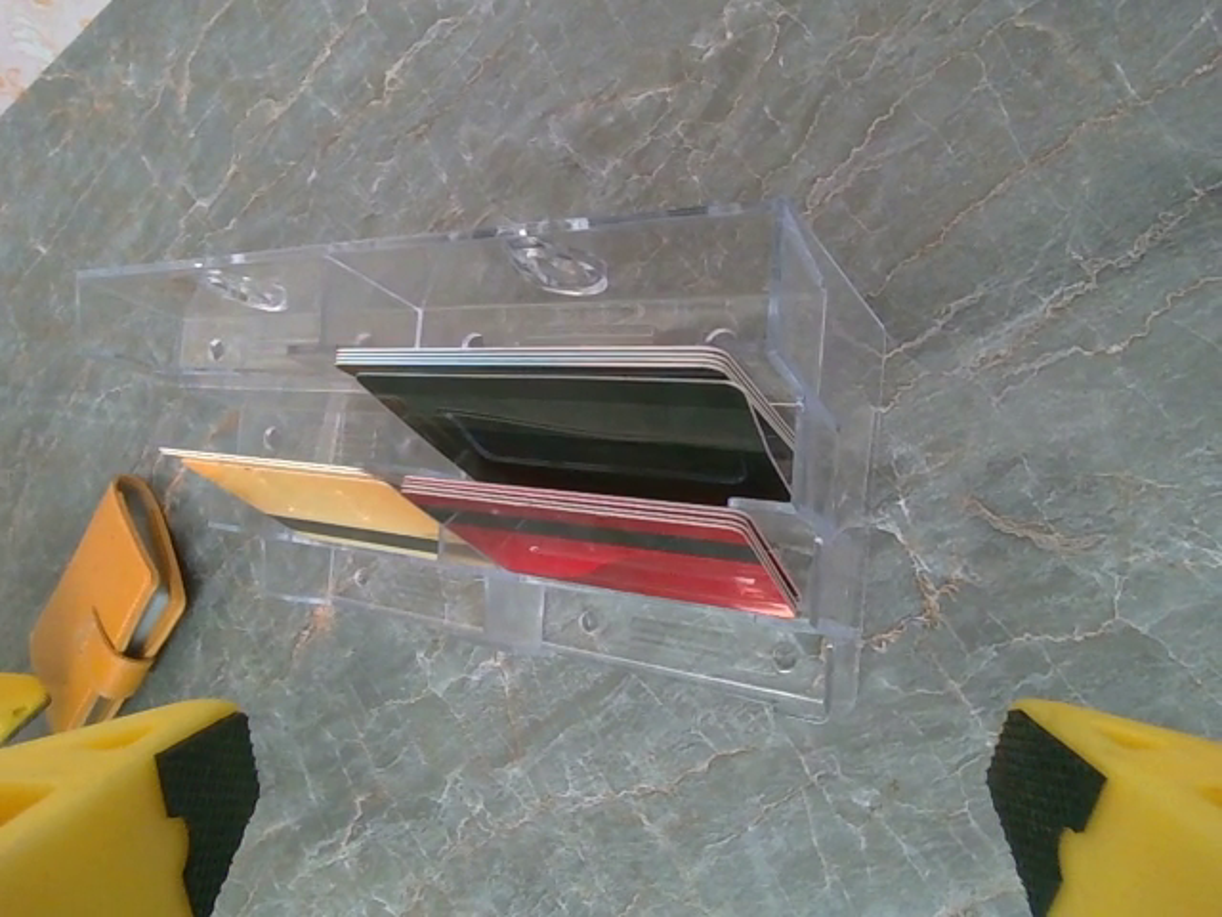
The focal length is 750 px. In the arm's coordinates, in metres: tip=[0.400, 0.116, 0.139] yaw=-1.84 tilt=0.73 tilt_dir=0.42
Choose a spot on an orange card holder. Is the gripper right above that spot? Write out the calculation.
Orange card holder: pixel (111, 612)
Going straight down, the gripper lands at: (847, 618)
Offset right in the picture ≈ -0.303 m
Offset up in the picture ≈ -0.013 m
Picture right, in the arm's axes = (cos(yaw), sin(yaw)) = (cos(-1.84), sin(-1.84)) = (-0.266, -0.964)
Picture up, in the arm's axes = (-sin(yaw), cos(yaw)) = (0.964, -0.266)
Move = offset right * picture right + offset up * picture up = -0.303 * (-0.266, -0.964) + (-0.013) * (0.964, -0.266) = (0.068, 0.296) m
Target = tip + move = (0.400, 0.116) + (0.068, 0.296) = (0.468, 0.412) m
Distance to move = sqrt(0.068^2 + 0.296^2) = 0.304 m
Lined up (within 0.02 m)? 0.304 >= 0.02, so no
